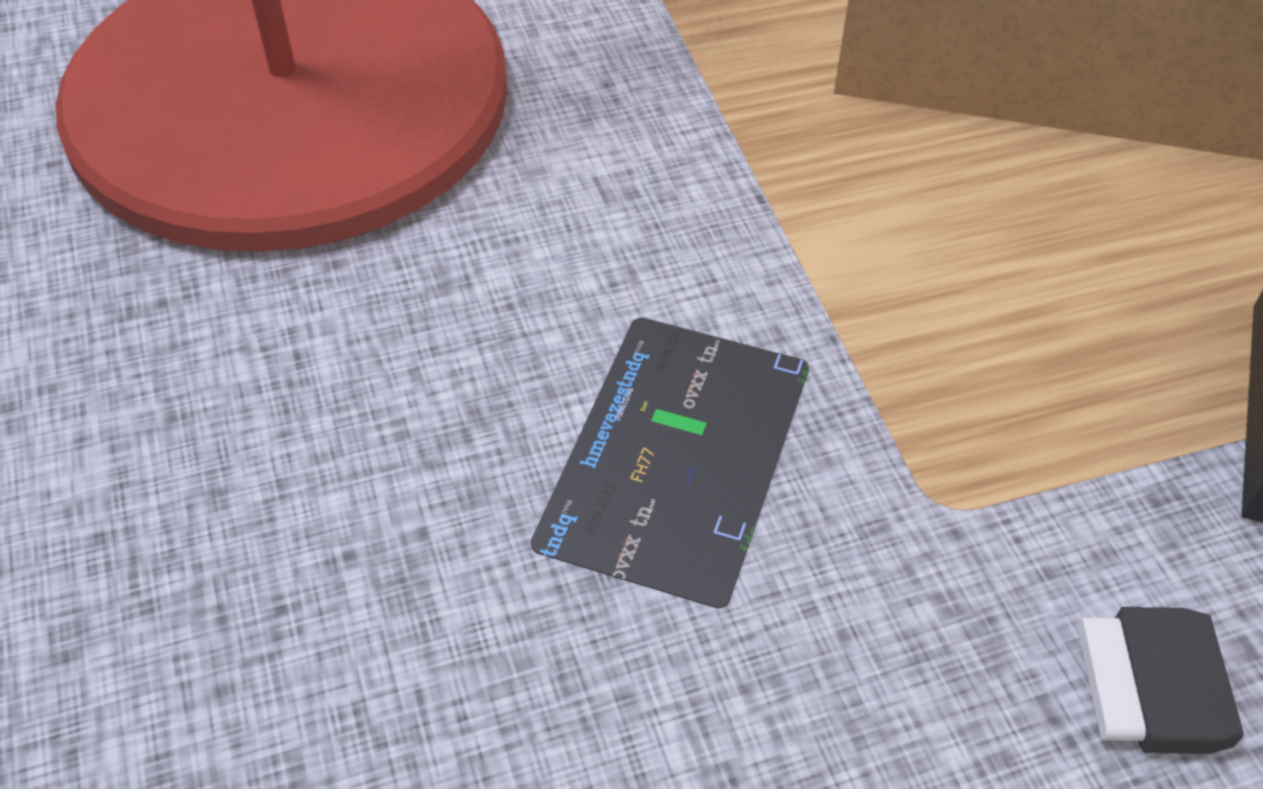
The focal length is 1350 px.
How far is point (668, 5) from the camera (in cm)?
49.5
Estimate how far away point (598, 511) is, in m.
0.356
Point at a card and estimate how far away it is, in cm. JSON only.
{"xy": [674, 463], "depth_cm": 36.6}
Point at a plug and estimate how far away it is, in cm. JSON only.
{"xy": [1160, 681], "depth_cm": 31.8}
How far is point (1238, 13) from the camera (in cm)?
40.7
